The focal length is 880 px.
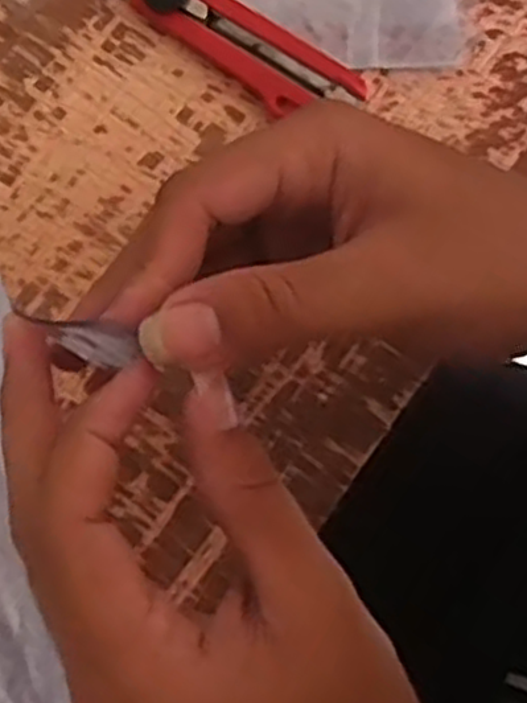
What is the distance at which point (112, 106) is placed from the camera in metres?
0.37

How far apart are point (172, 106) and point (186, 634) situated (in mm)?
231

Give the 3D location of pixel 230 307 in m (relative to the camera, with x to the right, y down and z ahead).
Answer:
(-0.009, -0.012, 0.235)

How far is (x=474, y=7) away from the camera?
39.5cm

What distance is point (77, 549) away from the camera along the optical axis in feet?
0.71

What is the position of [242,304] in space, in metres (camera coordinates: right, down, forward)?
(-0.006, -0.013, 0.235)

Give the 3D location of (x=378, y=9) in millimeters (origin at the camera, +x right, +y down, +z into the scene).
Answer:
(51, -152, 387)

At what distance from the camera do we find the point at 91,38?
379 mm

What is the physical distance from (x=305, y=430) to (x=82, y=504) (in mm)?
148

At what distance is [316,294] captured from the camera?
0.23 metres

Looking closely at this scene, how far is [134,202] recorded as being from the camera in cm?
36.5

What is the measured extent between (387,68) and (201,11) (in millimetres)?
85

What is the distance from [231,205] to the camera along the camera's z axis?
249 mm

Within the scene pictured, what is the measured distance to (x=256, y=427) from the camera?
35.4cm

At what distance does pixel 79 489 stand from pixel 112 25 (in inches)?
9.50

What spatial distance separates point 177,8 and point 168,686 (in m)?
0.27

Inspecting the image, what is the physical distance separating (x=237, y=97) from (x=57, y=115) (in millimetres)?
79

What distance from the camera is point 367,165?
9.71 inches
